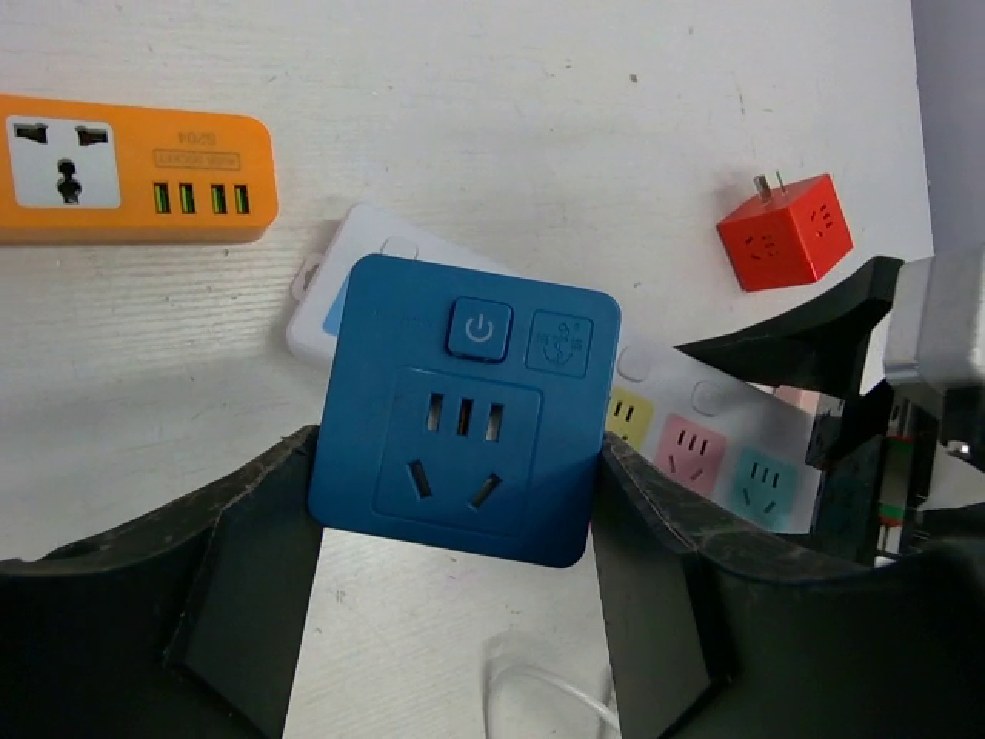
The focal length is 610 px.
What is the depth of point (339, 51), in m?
0.310
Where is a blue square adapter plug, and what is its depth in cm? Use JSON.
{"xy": [464, 422], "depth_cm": 12.9}
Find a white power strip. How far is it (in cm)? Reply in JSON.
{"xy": [724, 438], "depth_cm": 29.9}
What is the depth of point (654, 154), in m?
0.419
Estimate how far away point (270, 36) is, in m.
0.293
